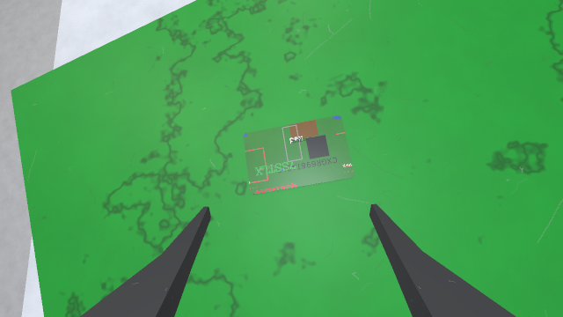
- Depth of the spot at (x=34, y=147) from the viewer?
- 23.9 cm
- depth from camera for the card near (x=297, y=155)
- 20.2 cm
- i need the depth for the spot at (x=66, y=248)
- 21.2 cm
